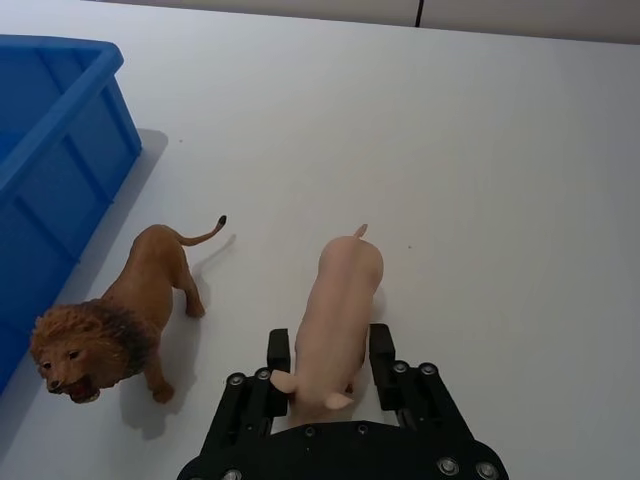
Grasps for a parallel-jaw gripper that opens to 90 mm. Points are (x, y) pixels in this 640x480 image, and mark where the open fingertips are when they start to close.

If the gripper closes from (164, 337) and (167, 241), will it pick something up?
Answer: No

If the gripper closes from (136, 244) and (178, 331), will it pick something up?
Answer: No

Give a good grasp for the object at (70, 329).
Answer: [[72, 294], [206, 345]]

